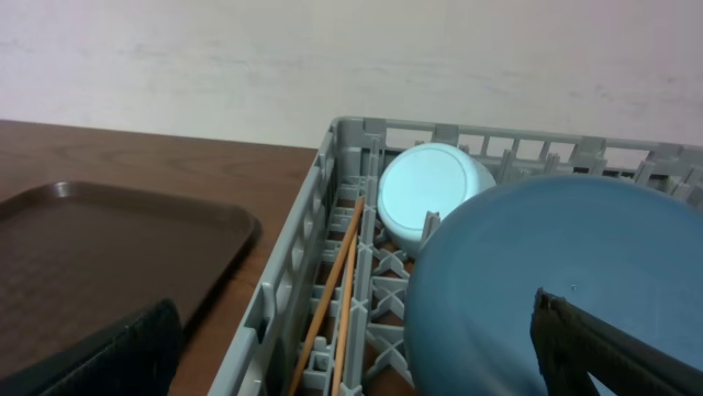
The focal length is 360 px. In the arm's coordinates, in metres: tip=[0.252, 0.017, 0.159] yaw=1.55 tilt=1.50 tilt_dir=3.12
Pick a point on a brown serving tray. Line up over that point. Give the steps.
Brown serving tray: pixel (111, 249)
Where the gripper would land: below the image
Offset right in the image ≈ -0.245 m
Offset up in the image ≈ 0.228 m
Image right, in the arm's axes = (cos(yaw), sin(yaw)) = (cos(1.55), sin(1.55)) = (0.021, 1.000)
Image up, in the arm's axes = (-sin(yaw), cos(yaw)) = (-1.000, 0.021)
Move = offset right × image right + offset up × image up = -0.245 × (0.021, 1.000) + 0.228 × (-1.000, 0.021) = (-0.233, -0.240) m
New position = tip + move = (0.252, 0.017) + (-0.233, -0.240) = (0.019, -0.223) m
Distance to move = √((-0.233)² + (-0.240)²) = 0.334 m
Lined up before the move (within 0.02 m)? 0.334 ≥ 0.02, so no
